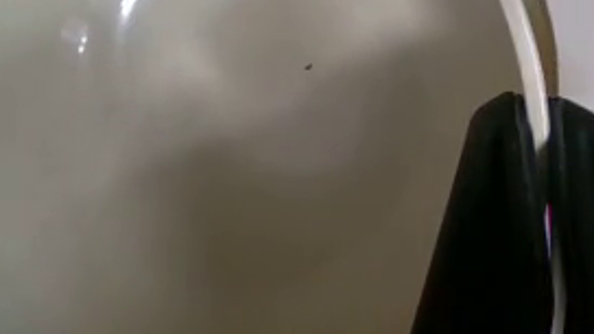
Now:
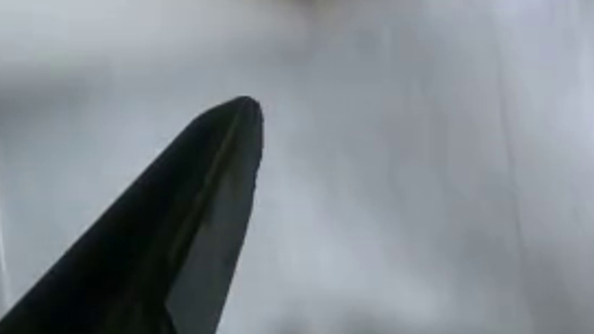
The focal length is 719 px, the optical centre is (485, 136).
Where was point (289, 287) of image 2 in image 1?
out of view
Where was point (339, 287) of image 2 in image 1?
out of view
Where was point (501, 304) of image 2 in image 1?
out of view
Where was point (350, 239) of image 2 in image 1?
out of view
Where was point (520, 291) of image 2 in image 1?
out of view
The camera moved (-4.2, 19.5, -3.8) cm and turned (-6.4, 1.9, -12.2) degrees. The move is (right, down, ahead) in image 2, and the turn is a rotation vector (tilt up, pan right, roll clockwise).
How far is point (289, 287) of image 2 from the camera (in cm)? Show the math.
Same point in image 1: out of view, so can't triangulate
Estimated depth ≈ 72.1 cm
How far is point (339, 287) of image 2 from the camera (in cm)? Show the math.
Same point in image 1: out of view, so can't triangulate
Estimated depth ≈ 71.3 cm
